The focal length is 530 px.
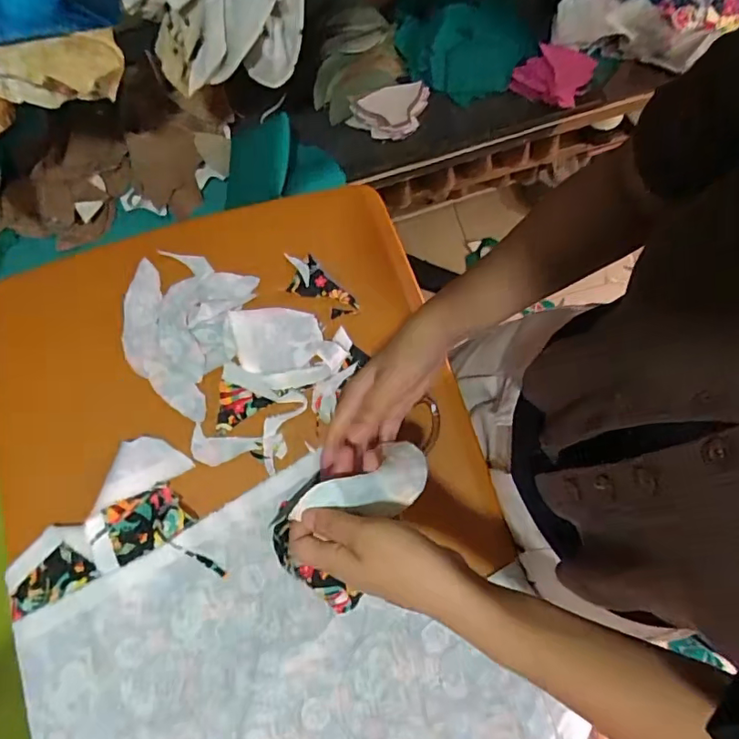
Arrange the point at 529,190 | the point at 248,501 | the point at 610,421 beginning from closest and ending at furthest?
the point at 610,421 → the point at 248,501 → the point at 529,190

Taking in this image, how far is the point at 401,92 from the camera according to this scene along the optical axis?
71.1 cm

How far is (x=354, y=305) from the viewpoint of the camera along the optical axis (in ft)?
1.923

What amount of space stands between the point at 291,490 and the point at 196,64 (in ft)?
1.398

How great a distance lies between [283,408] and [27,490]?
56.7 cm

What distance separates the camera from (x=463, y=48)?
737mm

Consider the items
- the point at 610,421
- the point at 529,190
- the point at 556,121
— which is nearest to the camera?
the point at 610,421

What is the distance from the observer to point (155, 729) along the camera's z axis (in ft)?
1.560

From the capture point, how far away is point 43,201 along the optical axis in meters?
0.690

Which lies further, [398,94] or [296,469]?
[398,94]

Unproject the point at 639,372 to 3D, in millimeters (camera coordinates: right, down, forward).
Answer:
(134, 2, 266)

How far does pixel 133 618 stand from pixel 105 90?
498 mm

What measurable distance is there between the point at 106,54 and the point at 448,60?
453 millimetres

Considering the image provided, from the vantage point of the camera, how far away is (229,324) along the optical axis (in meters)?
0.563

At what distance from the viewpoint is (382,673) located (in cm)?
48.8

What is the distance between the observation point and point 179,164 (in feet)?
2.347

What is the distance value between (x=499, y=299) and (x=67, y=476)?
0.783 meters

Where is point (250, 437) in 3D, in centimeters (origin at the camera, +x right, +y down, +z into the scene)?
(-12.5, 7.2, 55.0)

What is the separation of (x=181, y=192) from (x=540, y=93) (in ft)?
1.671

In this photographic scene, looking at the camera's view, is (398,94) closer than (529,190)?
Yes

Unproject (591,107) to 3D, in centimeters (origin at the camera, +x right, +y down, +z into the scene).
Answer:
(31.0, -36.5, 75.7)

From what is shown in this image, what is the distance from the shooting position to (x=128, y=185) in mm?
715

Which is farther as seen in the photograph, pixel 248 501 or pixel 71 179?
pixel 71 179
